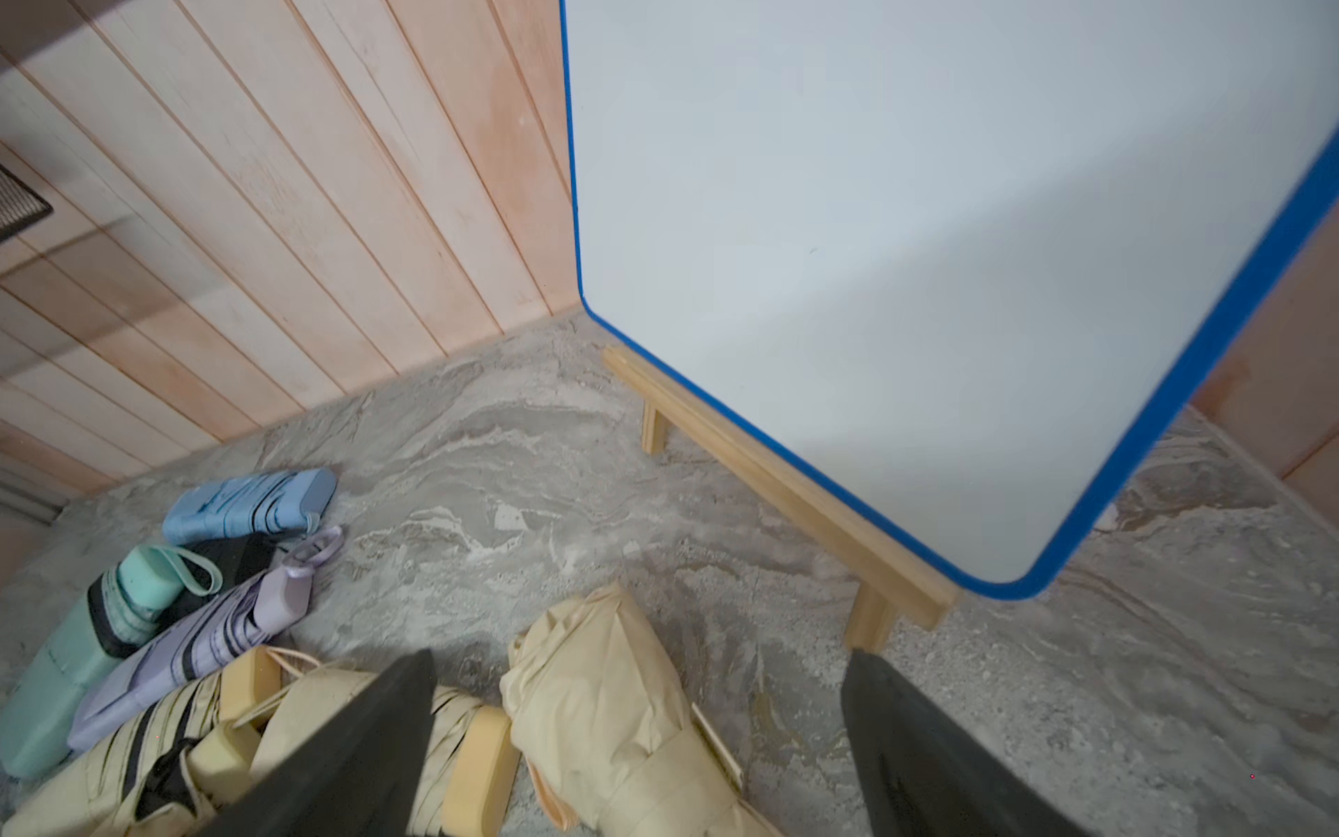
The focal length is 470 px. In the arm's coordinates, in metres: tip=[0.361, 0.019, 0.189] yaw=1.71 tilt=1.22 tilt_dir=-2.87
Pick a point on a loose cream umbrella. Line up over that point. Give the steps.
Loose cream umbrella: at (609, 696)
Where the gripper would land: (771, 785)
Error right in the image ≈ -0.063 m
Error up in the image ≈ 0.027 m
Image right, in the arm's axes = (cos(yaw), sin(yaw)) = (cos(1.71), sin(1.71)) = (-0.139, 0.990)
Image up, in the arm's axes = (-sin(yaw), cos(yaw)) = (-0.990, -0.139)
Move = error right × image right + error up × image up = -0.063 × (-0.139, 0.990) + 0.027 × (-0.990, -0.139) = (-0.018, -0.066) m
New position = tip + move = (0.361, 0.019) + (-0.018, -0.066) = (0.343, -0.047) m
Distance to move = √((-0.018)² + (-0.066)²) = 0.068 m
Already lined up (within 0.02 m)? 0.068 ≥ 0.02, so no
